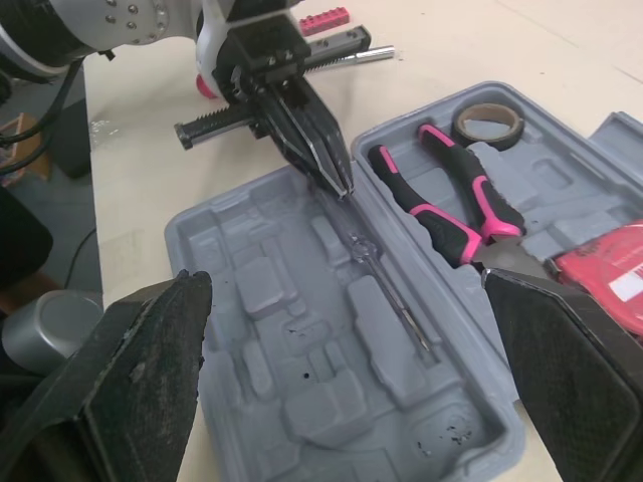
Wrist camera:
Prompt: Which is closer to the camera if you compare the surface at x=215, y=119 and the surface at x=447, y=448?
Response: the surface at x=447, y=448

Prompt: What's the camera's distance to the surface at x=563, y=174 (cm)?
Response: 23.6 cm

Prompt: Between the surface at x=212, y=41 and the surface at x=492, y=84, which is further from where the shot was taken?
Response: the surface at x=492, y=84

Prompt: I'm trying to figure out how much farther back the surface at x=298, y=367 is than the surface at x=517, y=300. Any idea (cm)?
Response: 10.8 cm

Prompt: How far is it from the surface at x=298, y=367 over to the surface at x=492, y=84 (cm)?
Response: 24.1 cm

